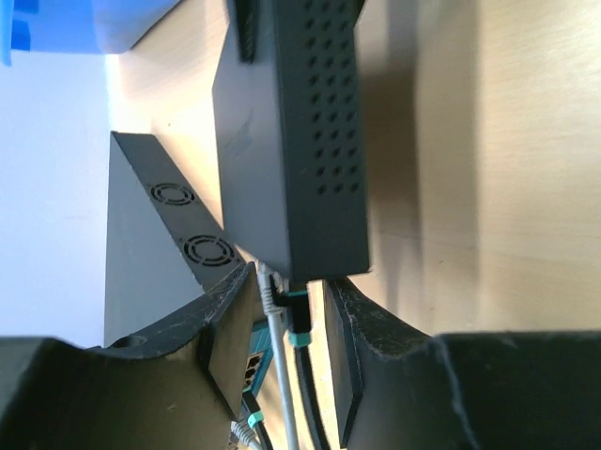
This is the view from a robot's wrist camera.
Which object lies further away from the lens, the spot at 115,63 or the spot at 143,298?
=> spot at 115,63
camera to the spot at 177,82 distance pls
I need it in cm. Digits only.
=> 34.6
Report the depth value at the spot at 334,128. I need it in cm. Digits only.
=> 10.4
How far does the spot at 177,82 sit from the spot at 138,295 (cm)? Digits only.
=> 21.2
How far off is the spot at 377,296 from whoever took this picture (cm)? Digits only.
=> 17.9
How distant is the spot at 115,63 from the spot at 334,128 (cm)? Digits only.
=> 52.8
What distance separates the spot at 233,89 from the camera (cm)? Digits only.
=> 14.9
